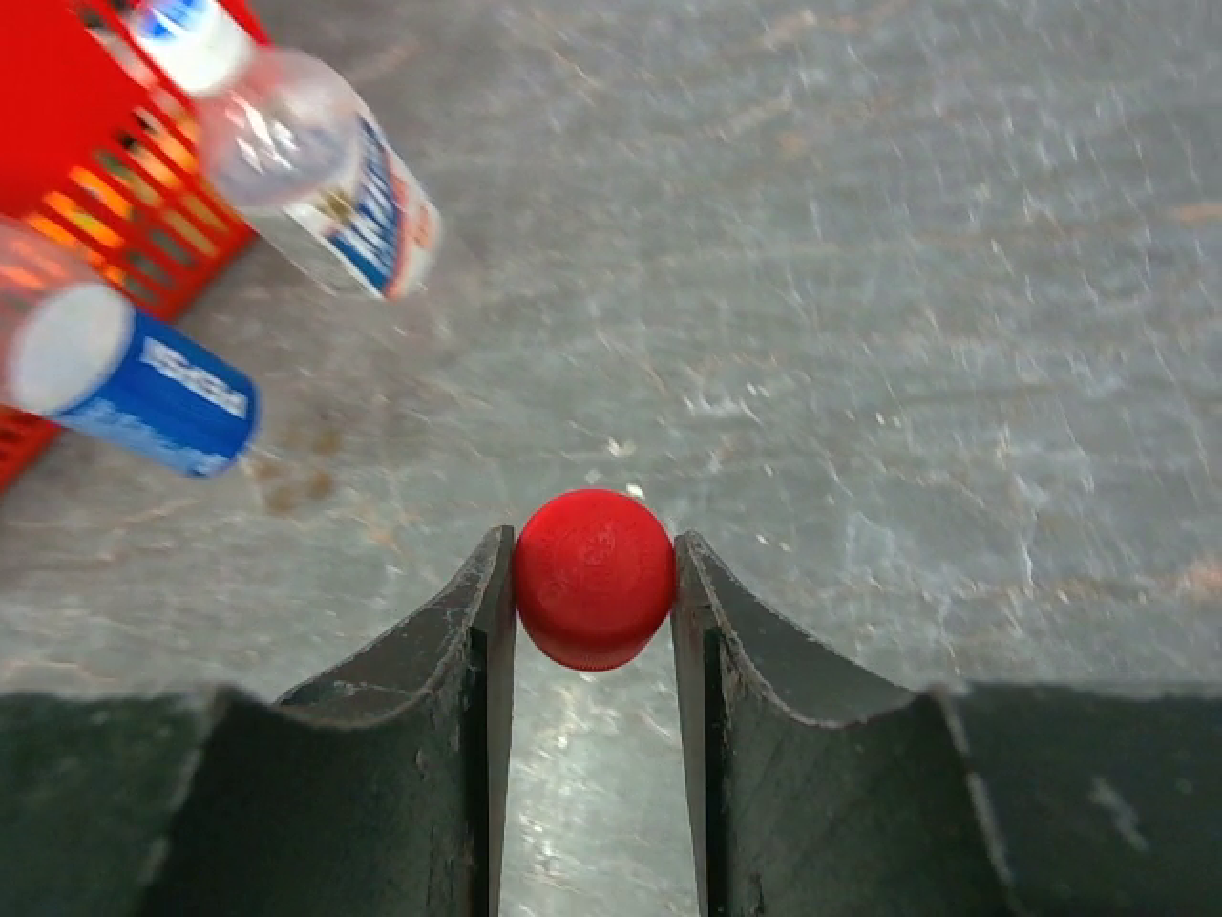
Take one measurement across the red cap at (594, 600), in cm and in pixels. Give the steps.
Actual span ≈ 3.3 cm
Endpoints: (594, 490), (594, 669)
Span in pixels = 669 − 490 = 179 px
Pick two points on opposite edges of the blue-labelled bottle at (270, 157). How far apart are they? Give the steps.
Actual span ≈ 6.8 cm
Endpoints: (226, 202), (345, 83)
Span in pixels = √((345 − 226)² + (202 − 83)²) = 168 px
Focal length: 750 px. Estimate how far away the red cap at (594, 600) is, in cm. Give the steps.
Depth = focal length × actual span / span in pixels = 750 × 3.3 / 179 = 13.8 cm
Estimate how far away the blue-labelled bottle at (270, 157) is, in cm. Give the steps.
Depth = focal length × actual span / span in pixels = 750 × 6.8 / 168 = 30.4 cm
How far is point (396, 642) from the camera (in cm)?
9.2
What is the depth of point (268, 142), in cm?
28.4
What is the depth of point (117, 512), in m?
0.44
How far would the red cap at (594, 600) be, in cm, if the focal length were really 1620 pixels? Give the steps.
Depth = focal length × actual span / span in pixels = 1620 × 3.3 / 179 = 29.9 cm
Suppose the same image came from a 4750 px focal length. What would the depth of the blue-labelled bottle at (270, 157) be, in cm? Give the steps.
Depth = focal length × actual span / span in pixels = 4750 × 6.8 / 168 = 192.3 cm
